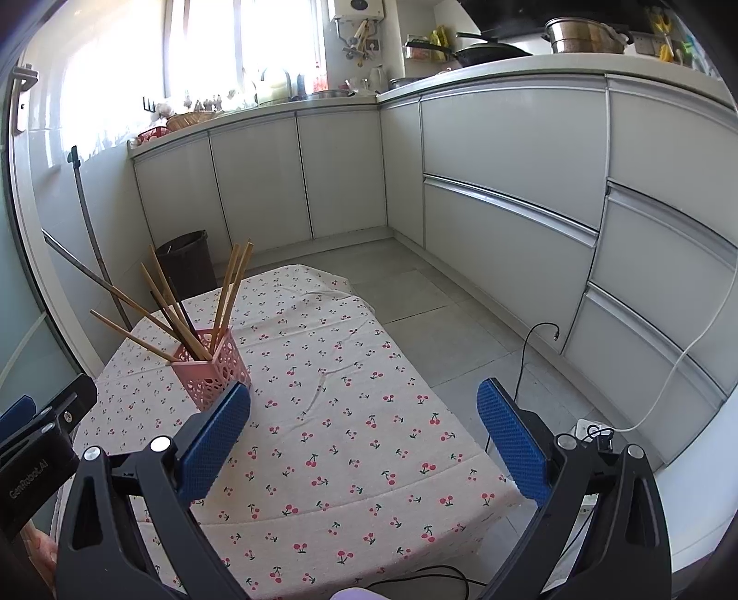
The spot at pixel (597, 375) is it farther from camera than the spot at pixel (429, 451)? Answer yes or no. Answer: yes
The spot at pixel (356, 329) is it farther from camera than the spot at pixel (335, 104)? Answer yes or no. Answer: no
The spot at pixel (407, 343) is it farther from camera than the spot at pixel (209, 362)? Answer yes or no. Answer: yes
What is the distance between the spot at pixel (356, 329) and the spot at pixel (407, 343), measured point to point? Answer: about 38.4 cm
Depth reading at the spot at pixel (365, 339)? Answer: about 46.1 cm
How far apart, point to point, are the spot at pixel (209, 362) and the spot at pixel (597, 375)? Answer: about 75.7 cm
